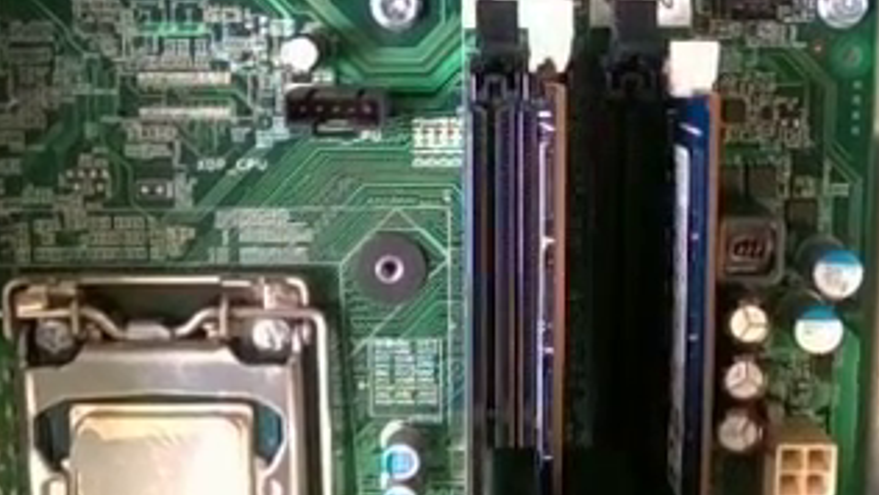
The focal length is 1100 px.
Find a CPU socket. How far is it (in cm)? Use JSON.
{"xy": [176, 424], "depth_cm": 18.1}
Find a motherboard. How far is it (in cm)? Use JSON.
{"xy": [29, 304], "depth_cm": 17.8}
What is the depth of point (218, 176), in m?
0.180
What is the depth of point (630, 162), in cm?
15.5
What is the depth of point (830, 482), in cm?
17.8
